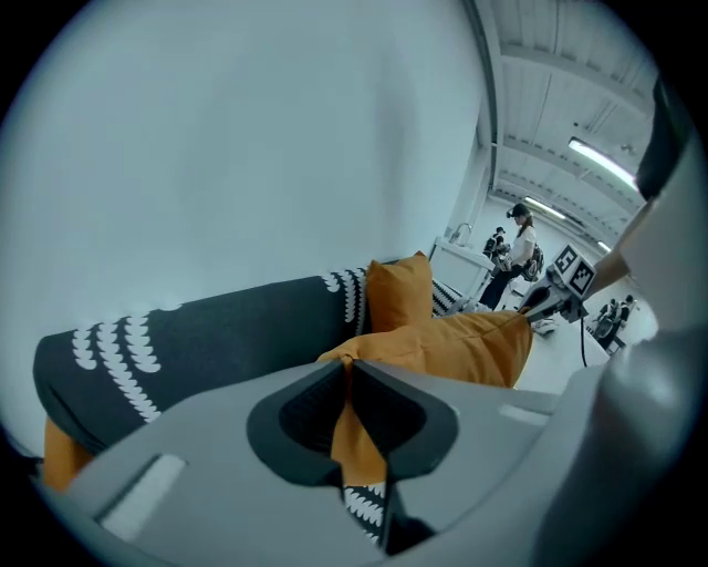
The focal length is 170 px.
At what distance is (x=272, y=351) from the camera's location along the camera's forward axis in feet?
1.189

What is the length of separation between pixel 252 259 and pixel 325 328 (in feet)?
0.907

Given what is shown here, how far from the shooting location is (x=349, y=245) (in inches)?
22.03

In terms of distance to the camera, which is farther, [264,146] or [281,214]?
[281,214]

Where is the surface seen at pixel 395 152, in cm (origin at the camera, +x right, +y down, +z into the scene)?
(15.2, -46.9, 49.9)

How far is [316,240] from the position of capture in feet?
1.494

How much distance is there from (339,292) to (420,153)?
71.0 cm

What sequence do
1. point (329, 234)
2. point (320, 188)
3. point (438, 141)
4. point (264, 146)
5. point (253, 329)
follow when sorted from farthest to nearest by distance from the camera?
1. point (438, 141)
2. point (329, 234)
3. point (320, 188)
4. point (253, 329)
5. point (264, 146)

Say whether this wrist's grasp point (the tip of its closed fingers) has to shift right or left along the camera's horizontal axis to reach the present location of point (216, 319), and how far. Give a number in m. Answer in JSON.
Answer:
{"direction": "left", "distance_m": 0.283}

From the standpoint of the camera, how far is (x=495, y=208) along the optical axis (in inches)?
143.10

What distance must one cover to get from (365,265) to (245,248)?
47.1cm

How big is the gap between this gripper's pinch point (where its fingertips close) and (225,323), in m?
0.325

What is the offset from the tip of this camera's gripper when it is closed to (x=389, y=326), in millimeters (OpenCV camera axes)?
(109, 86, 401)

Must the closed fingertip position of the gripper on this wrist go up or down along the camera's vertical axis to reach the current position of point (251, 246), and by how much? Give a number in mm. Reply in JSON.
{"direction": "up", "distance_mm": 132}

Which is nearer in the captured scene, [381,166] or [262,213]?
[262,213]

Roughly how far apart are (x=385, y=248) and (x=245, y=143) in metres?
0.647

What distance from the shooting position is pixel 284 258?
40.4 cm

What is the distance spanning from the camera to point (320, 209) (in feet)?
1.360

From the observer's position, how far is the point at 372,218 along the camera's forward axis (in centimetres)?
58.2

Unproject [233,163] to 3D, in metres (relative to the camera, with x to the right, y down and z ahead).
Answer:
(-0.216, -0.216, 0.224)

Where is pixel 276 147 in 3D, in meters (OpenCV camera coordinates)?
(-0.155, -0.270, 0.261)

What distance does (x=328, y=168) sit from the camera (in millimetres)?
368

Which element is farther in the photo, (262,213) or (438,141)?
(438,141)

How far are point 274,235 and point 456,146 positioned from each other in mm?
1332

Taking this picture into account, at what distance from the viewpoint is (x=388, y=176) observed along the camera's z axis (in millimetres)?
538

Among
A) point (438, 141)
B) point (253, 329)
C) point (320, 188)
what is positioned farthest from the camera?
point (438, 141)

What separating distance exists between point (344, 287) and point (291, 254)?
7.62 inches
